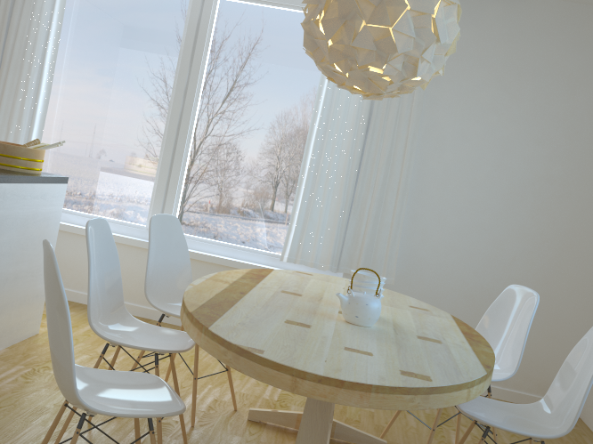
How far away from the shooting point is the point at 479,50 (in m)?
5.37

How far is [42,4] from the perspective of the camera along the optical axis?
5547mm

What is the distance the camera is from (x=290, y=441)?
375 centimetres

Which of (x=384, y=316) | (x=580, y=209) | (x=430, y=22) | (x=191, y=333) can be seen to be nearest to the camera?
(x=191, y=333)

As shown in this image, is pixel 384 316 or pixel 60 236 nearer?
pixel 384 316

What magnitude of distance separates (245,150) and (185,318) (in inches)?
123

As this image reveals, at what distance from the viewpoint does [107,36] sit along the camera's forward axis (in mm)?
5691

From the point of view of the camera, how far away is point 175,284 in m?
4.07

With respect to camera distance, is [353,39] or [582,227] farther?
[582,227]

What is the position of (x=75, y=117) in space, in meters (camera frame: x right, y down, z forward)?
(-1.64, -0.78, 5.74)

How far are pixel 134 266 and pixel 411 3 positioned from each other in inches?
134

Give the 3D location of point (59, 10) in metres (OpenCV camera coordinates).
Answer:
(-1.73, -1.55, 5.59)

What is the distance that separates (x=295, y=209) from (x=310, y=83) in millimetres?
911

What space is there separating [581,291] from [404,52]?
3069 mm

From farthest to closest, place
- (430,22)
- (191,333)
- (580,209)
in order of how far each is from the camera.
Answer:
(580,209)
(430,22)
(191,333)

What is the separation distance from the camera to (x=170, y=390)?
101 inches

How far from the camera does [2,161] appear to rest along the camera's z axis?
13.8 feet

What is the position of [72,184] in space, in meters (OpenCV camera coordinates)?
(-1.66, -0.28, 5.77)

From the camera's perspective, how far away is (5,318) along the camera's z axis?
416cm

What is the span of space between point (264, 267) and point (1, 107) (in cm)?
223

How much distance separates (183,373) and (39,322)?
938mm

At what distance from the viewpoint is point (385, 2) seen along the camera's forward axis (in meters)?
2.86

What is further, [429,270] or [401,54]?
[429,270]
